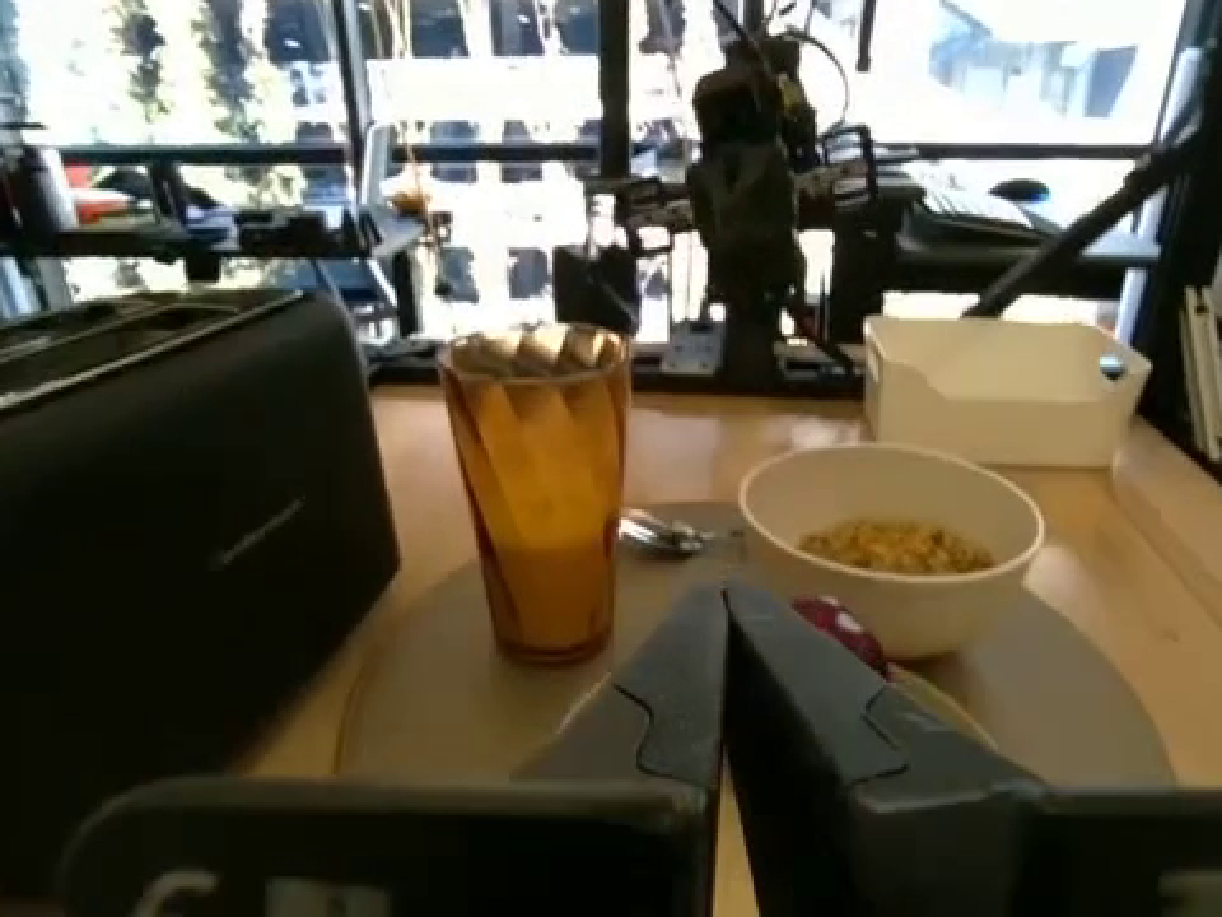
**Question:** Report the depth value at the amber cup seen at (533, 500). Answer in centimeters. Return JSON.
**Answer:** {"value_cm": 37.6}

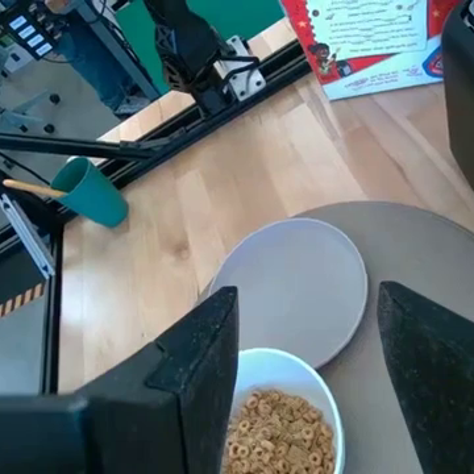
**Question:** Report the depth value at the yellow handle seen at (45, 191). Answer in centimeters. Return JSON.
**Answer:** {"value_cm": 59.1}

